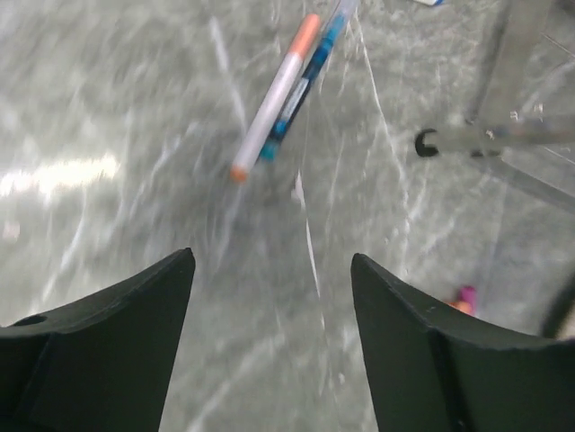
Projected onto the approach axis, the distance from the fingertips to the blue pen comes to 11 centimetres.
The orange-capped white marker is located 15 centimetres from the end effector's fingertips.
